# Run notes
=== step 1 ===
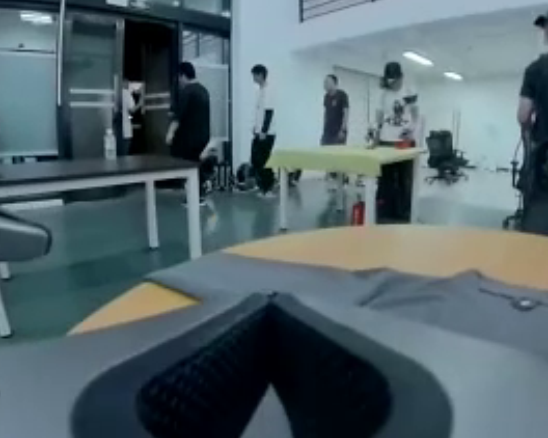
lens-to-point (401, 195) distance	3.08 metres.
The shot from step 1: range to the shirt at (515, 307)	0.38 metres.
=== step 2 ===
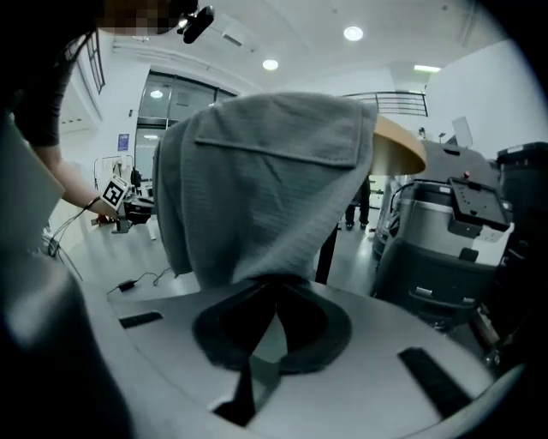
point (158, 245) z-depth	1.26 metres.
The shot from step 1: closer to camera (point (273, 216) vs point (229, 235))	Point (229, 235).
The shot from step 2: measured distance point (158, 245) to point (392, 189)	2.60 metres.
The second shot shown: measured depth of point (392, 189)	0.91 metres.
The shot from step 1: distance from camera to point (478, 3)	2.75 metres.
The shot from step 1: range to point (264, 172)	4.55 metres.
